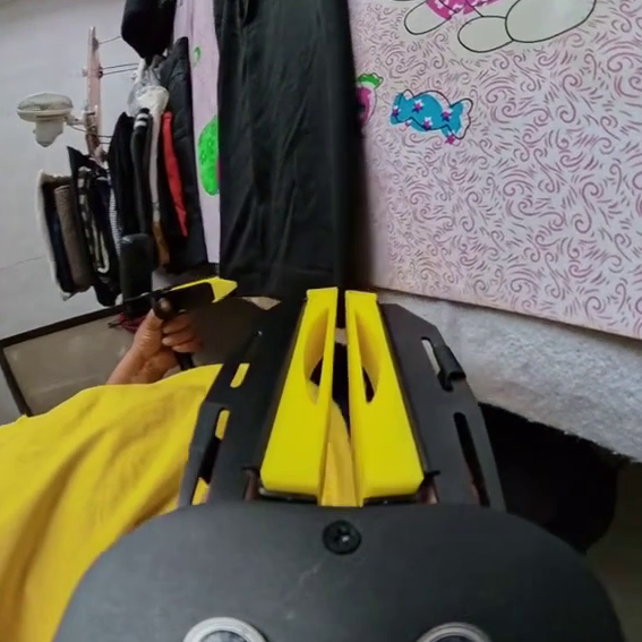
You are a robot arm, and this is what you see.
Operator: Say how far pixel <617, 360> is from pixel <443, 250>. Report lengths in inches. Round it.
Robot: 4 inches
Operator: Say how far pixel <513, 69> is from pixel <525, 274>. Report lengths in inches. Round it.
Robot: 3 inches
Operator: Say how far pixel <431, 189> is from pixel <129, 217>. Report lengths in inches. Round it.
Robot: 28 inches
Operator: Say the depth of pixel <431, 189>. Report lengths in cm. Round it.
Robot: 14 centimeters
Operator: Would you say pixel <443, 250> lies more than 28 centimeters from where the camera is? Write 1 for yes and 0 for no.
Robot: 0
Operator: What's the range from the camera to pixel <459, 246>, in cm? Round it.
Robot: 14 centimeters
